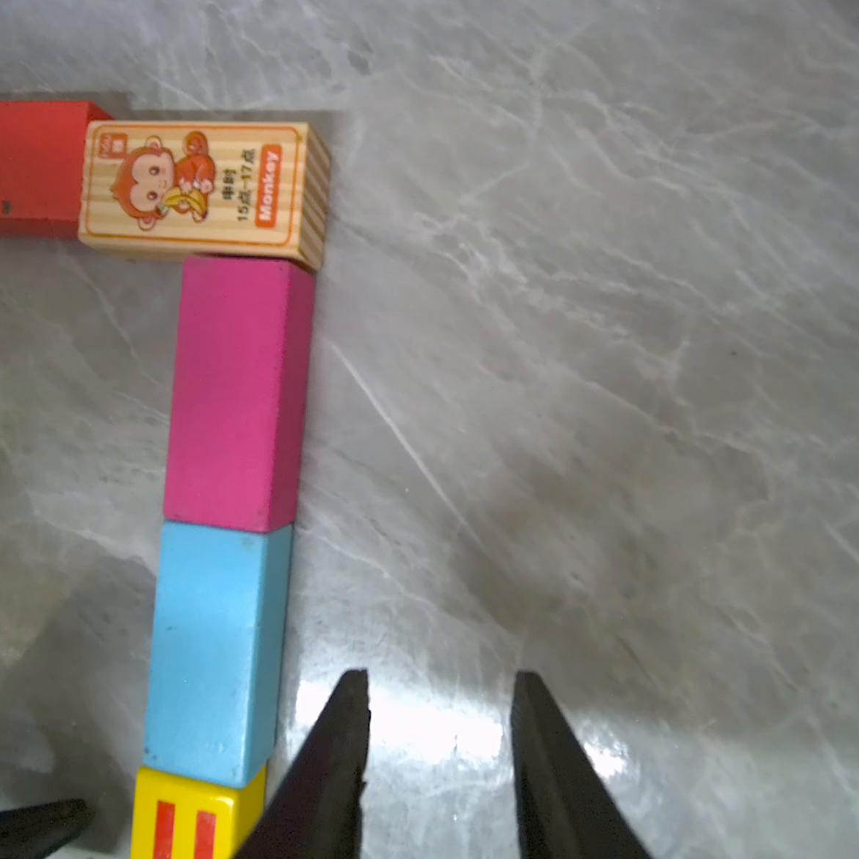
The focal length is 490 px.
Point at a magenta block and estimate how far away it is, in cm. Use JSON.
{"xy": [237, 393], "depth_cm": 11.8}
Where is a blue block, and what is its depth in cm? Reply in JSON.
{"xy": [219, 651], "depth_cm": 12.0}
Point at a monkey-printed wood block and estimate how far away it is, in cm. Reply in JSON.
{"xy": [199, 189], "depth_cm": 12.1}
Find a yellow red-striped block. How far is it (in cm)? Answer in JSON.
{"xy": [193, 822], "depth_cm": 12.1}
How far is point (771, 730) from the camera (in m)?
0.11
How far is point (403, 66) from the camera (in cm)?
12.7
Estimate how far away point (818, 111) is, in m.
0.11
